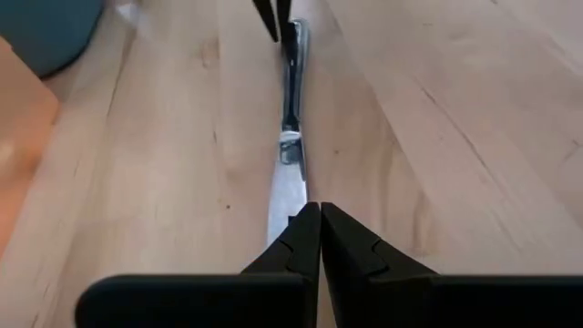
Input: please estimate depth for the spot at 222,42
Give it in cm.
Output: 22.8 cm
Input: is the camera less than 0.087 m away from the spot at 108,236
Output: no
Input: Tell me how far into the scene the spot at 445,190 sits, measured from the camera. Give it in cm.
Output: 12.6 cm
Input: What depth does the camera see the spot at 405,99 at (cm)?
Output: 15.7 cm
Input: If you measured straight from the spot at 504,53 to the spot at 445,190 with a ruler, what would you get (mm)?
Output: 92 mm
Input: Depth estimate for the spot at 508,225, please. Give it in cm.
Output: 11.3 cm
